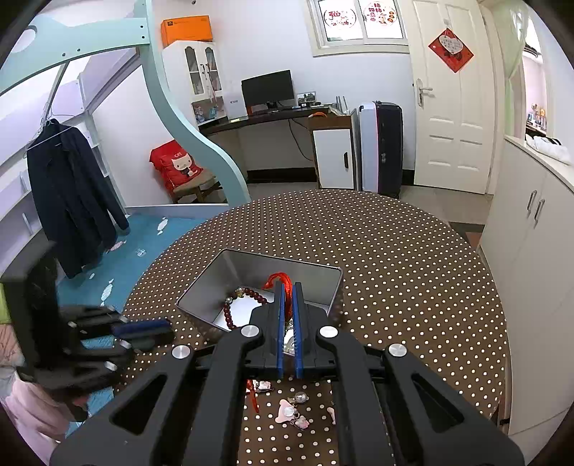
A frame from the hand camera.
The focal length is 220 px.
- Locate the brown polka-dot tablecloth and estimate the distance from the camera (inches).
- (395, 269), 10.6 inches
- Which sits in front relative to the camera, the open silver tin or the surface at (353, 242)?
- the open silver tin
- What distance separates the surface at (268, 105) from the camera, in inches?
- approx. 76.1 inches
